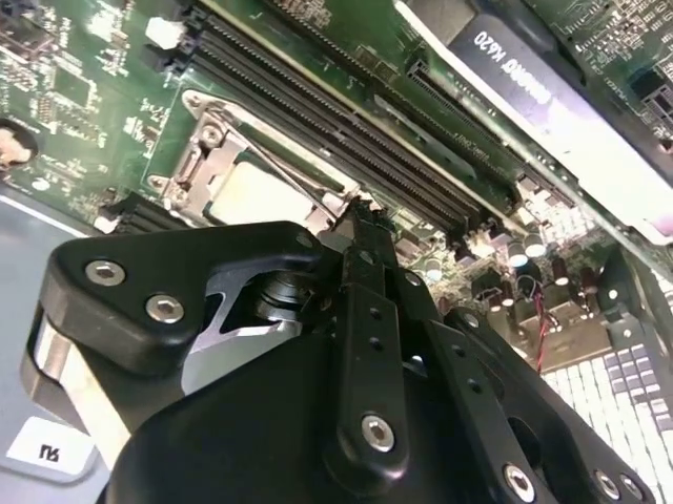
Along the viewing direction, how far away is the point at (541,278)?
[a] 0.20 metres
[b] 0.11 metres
[a] 0.20 metres

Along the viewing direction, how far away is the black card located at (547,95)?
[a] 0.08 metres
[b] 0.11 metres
[a] 0.08 metres

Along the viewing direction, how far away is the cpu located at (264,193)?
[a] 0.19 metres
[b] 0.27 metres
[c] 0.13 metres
[a] 0.19 metres

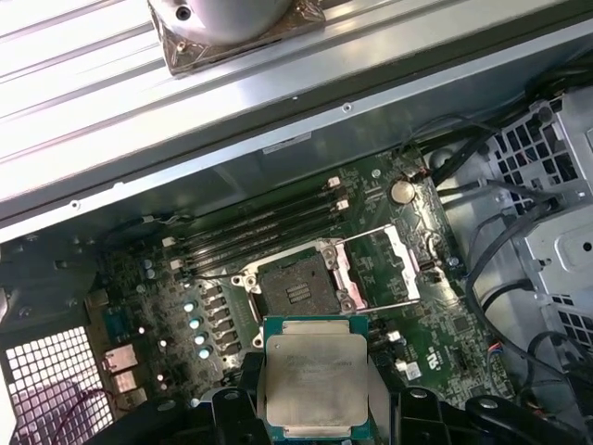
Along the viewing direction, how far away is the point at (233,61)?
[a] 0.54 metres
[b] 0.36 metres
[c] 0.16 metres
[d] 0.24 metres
[b] 0.36 metres

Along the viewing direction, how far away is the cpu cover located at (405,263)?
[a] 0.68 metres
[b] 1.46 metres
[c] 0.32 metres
[c] 0.32 metres

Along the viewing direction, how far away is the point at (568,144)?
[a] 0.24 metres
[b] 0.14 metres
[a] 0.24 metres

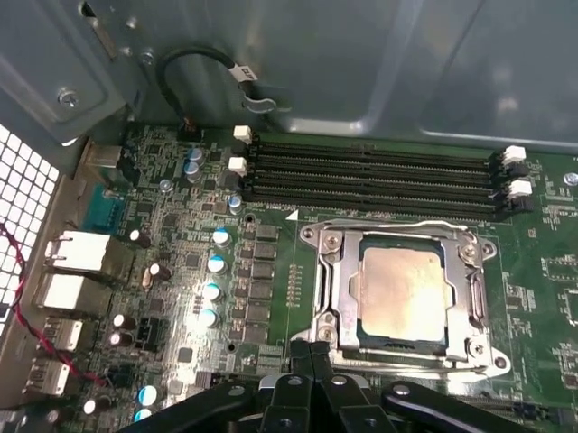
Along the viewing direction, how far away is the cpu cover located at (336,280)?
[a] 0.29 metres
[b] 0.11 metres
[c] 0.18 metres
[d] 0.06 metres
[c] 0.18 metres

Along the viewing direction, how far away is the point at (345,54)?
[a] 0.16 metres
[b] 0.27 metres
[a] 0.16 metres

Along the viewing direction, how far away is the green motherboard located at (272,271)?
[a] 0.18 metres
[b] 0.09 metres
[a] 0.18 metres

